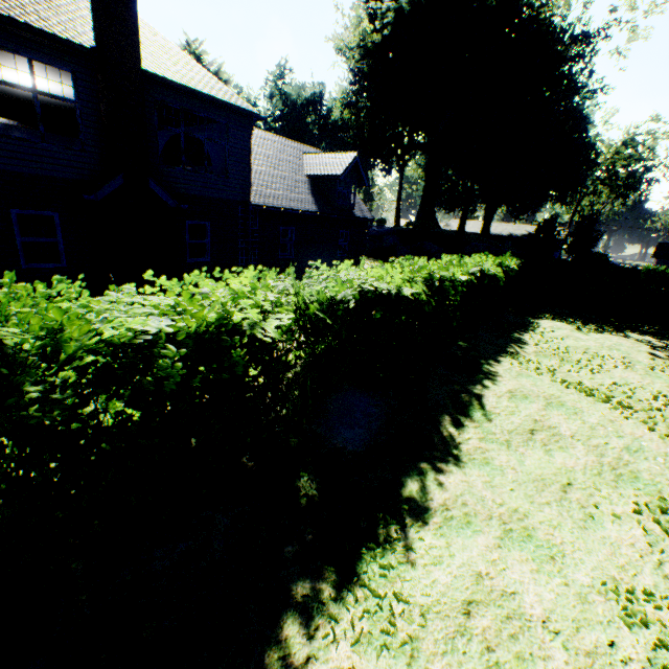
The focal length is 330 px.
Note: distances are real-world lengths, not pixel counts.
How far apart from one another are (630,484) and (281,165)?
19636 millimetres

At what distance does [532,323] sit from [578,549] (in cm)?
1157

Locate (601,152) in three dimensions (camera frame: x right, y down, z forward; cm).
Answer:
(3740, -2554, 4684)

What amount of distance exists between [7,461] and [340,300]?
417 centimetres

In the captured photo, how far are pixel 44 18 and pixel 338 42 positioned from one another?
41.1 m

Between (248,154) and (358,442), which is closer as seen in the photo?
(358,442)

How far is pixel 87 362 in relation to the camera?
9.31 ft

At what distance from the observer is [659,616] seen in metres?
3.38

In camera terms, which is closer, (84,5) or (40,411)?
(40,411)

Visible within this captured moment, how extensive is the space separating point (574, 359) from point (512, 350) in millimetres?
1985

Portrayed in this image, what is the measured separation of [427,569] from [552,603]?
3.98ft

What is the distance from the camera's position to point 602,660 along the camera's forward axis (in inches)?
116

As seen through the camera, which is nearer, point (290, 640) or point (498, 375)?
point (290, 640)

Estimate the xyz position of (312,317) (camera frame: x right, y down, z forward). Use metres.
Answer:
(-0.36, -0.27, 5.33)

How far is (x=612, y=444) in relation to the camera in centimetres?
608

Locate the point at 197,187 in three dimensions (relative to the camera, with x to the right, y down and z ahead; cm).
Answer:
(-531, -567, 1292)

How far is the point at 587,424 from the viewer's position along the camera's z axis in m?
6.57

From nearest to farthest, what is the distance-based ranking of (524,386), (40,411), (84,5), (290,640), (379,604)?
(40,411) < (290,640) < (379,604) < (524,386) < (84,5)

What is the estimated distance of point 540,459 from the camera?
18.8 ft

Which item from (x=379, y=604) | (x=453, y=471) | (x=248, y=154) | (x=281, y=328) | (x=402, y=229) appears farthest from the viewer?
(x=402, y=229)

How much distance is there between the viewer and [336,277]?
5.83 metres

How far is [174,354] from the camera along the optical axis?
10.0 feet

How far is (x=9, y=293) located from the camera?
8.80 ft
